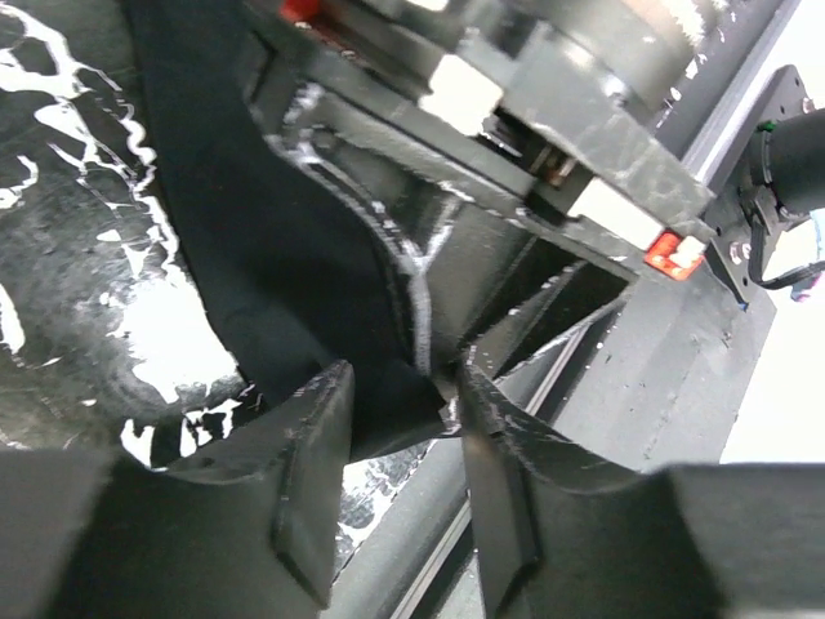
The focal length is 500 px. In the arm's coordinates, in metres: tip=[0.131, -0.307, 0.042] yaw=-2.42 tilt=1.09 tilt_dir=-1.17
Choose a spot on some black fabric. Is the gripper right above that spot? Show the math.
Black fabric: at (285, 265)
Going straight down, the gripper lands at: (407, 379)
Offset right in the picture ≈ -0.028 m
Offset up in the picture ≈ 0.036 m
Picture right, in the arm's axes = (cos(yaw), sin(yaw)) = (cos(-2.42), sin(-2.42)) = (-0.751, -0.661)
Picture up, in the arm's axes = (-sin(yaw), cos(yaw)) = (0.661, -0.751)
Move = offset right × picture right + offset up × picture up = -0.028 × (-0.751, -0.661) + 0.036 × (0.661, -0.751) = (0.045, -0.009) m
Target = tip + move = (0.131, -0.307) + (0.045, -0.009) = (0.176, -0.316) m
Distance to move = √(0.045² + (-0.009)²) = 0.046 m
Lined up (within 0.02 m)? 0.046 ≥ 0.02, so no
